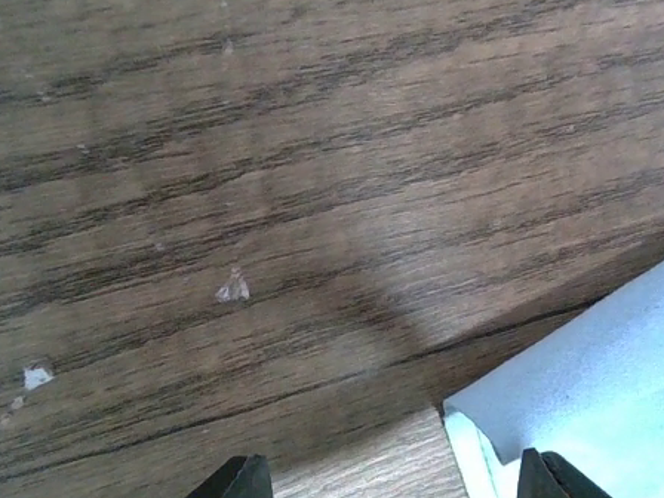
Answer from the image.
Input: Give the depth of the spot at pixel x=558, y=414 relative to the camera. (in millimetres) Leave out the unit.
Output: 97
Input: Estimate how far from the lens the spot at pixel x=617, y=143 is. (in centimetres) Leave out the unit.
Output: 11.0
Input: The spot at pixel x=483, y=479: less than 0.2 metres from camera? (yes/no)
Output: Yes.
